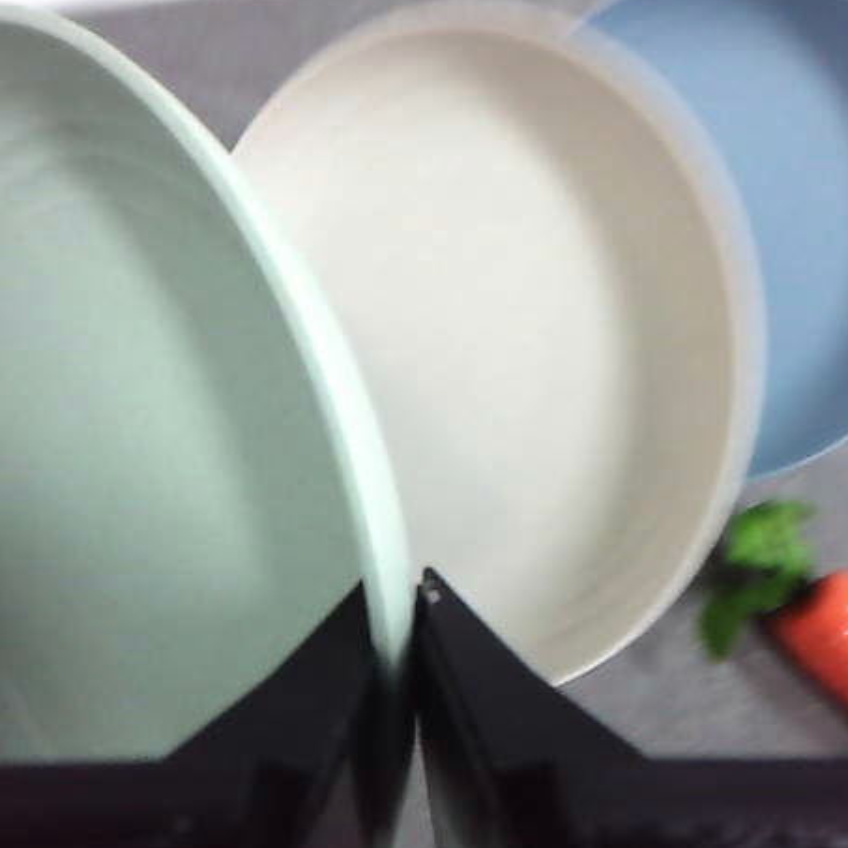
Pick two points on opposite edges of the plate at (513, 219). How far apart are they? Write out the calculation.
Physical span ≈ 18.1 cm
Opposite edges: (414, 14), (668, 601)
Span in the image = sqrt((668 - 414)^2 + (601 - 14)^2) = 640 px
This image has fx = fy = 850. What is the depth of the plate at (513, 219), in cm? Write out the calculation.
Depth = focal length * physical span / span in the image = 850 * 18.1 / 640 = 24.0 cm
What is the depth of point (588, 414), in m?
0.246
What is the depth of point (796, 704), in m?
0.354
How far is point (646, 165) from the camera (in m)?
0.216
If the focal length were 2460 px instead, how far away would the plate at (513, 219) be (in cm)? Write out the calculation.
Depth = focal length * physical span / span in the image = 2460 * 18.1 / 640 = 69.6 cm
